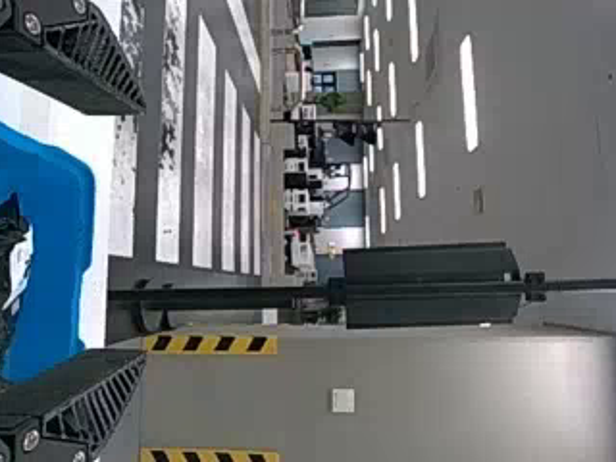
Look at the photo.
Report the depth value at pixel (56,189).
47 cm.
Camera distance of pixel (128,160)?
230 cm.
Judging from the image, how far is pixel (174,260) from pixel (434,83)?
456 cm.
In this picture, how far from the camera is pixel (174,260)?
297 cm.
